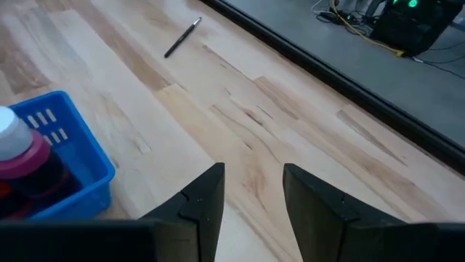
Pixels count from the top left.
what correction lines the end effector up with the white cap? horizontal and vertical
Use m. Left by 0.142 metres, up by 0.002 metres
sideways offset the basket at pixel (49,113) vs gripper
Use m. Left by 0.185 metres
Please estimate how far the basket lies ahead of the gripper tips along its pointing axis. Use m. 0.118 metres
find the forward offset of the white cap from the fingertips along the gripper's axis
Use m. 0.036 metres
